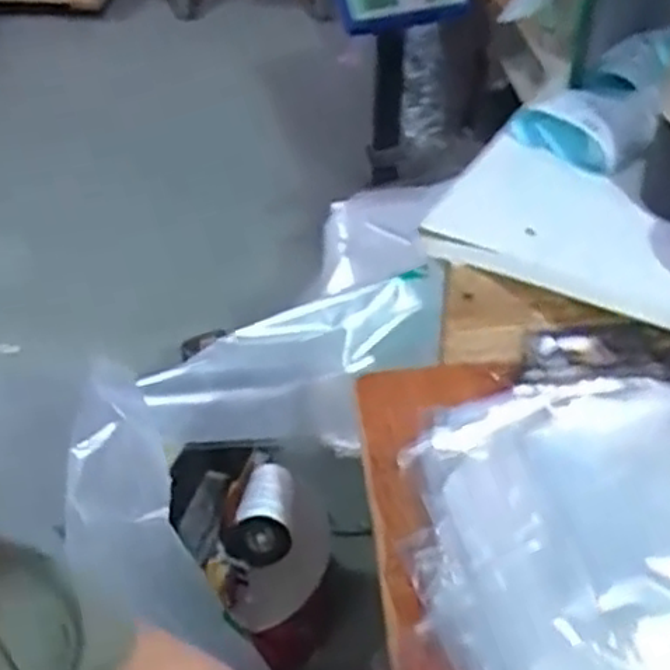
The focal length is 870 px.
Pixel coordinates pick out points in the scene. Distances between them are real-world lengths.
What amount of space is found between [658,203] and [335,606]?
706mm

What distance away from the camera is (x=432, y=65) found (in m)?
1.775

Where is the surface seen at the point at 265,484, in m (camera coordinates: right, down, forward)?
(-0.073, 0.159, 0.909)

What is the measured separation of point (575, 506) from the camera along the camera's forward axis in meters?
0.551

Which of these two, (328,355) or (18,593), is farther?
(328,355)

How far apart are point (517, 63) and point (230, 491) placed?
3.763 feet

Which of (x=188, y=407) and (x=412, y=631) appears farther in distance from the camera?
(x=188, y=407)

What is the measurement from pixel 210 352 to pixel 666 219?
511 millimetres

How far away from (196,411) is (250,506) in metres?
0.114

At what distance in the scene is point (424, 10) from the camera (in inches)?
57.13

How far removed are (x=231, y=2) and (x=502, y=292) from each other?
195.9 cm

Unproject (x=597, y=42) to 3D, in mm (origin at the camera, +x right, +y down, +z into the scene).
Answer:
(223, -245, 745)

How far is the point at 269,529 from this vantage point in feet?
2.841

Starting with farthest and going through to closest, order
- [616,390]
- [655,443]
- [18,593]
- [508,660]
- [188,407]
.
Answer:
1. [188,407]
2. [616,390]
3. [655,443]
4. [508,660]
5. [18,593]

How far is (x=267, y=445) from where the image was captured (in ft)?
3.063

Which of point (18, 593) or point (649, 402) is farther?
point (649, 402)

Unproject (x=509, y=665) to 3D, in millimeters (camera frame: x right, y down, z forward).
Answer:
(103, 195, 502)

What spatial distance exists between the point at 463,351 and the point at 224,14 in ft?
6.203

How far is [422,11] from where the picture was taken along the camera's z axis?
1.465m

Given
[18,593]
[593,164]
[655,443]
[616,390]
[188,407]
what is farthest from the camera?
[188,407]

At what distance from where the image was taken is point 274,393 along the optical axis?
2.994ft

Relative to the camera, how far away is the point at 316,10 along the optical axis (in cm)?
225.8

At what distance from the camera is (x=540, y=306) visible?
679 mm
